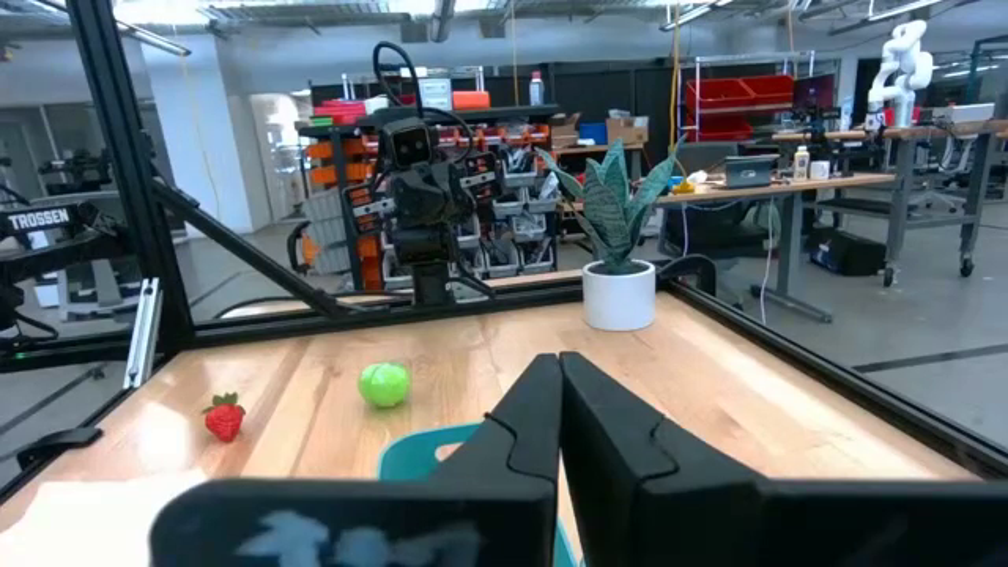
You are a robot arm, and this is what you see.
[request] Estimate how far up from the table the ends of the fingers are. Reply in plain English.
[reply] The drop is 0.212 m.
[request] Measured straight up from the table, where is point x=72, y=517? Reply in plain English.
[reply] It's 0.016 m up.
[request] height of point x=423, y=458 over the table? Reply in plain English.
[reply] Its height is 0.048 m.
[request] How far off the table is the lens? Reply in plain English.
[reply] The camera is at 0.263 m.
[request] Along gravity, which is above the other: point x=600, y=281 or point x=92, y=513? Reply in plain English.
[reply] Point x=600, y=281 is higher.
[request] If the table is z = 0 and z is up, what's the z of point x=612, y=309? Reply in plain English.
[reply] Its height is 0.025 m.
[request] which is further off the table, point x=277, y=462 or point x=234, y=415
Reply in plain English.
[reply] It's point x=234, y=415.
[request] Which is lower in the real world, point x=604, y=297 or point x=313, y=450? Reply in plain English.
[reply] Point x=313, y=450 is lower.
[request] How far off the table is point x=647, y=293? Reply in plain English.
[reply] Its height is 0.039 m.
